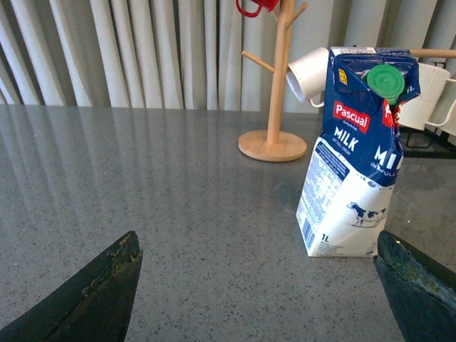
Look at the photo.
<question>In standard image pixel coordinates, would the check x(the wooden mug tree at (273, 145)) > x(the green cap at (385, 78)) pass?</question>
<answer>No.</answer>
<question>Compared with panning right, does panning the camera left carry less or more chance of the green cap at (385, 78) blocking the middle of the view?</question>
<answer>Less.</answer>
